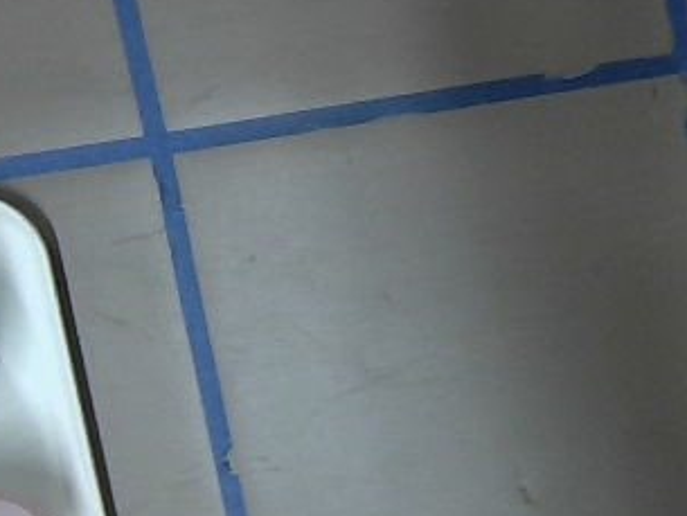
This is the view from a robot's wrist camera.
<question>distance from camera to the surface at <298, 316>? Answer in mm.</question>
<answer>486 mm</answer>
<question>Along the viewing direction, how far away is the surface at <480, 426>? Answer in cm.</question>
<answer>49.5 cm</answer>
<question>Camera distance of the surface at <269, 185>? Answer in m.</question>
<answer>0.474 m</answer>
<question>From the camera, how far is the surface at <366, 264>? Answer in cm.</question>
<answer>48.0 cm</answer>
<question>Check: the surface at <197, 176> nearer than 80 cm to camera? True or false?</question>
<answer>True</answer>
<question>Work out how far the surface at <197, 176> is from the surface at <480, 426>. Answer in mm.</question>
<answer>177 mm</answer>
